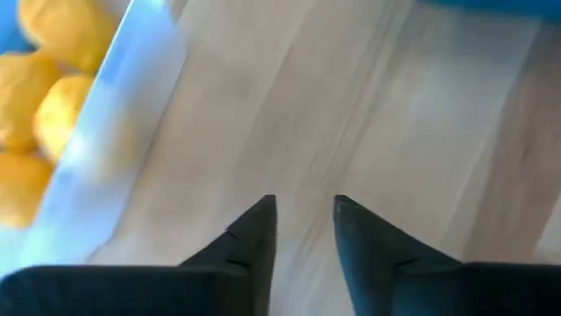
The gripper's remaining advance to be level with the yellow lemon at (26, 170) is 5 cm.
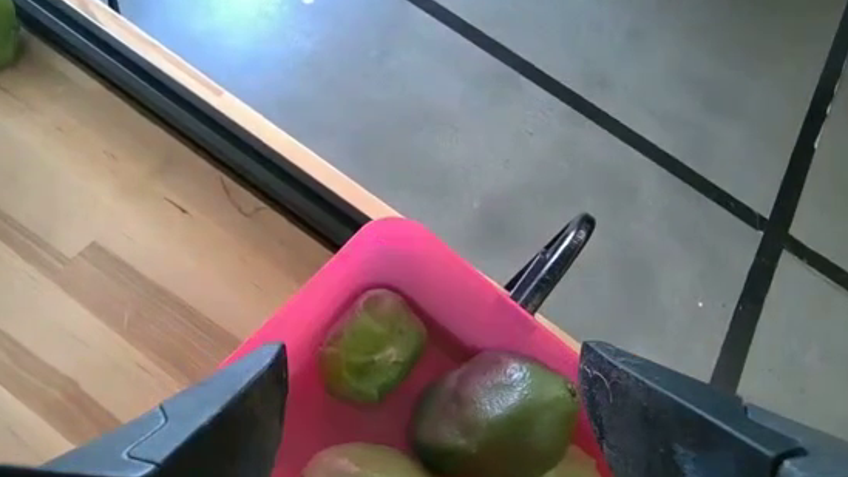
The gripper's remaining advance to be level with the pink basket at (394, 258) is 10 cm.
